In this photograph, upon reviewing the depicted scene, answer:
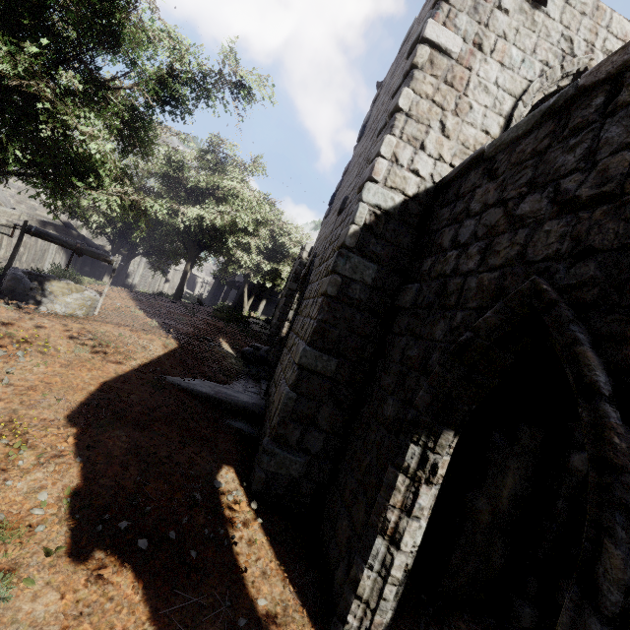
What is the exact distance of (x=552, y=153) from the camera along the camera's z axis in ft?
9.82

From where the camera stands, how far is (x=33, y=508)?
131 inches

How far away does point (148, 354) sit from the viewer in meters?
7.24

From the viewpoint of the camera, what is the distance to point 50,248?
17.8 m

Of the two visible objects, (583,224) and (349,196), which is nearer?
(583,224)

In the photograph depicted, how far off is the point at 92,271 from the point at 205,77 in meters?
21.5

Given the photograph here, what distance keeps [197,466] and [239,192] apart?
11.9 meters

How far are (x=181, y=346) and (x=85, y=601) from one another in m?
5.92

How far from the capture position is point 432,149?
5.37 meters

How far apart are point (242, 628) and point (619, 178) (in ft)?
16.8

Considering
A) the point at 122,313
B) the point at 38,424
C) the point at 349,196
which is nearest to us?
the point at 38,424

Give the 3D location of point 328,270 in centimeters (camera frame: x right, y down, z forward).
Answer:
(25, -84, 589)

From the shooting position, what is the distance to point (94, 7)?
399 cm

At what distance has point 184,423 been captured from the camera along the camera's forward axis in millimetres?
5668

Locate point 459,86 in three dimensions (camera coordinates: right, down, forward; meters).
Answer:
(2.48, -3.94, 5.43)

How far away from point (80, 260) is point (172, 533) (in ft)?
73.3

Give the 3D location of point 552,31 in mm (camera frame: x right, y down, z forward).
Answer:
(4310, -5131, 5711)

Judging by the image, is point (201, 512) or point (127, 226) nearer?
point (201, 512)

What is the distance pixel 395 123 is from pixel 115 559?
6970 millimetres

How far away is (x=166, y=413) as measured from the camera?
5.56m

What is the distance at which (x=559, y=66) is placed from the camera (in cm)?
564

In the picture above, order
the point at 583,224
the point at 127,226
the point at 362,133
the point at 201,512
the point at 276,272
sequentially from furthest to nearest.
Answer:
the point at 276,272
the point at 127,226
the point at 362,133
the point at 201,512
the point at 583,224

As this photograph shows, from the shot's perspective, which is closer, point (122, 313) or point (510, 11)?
point (510, 11)
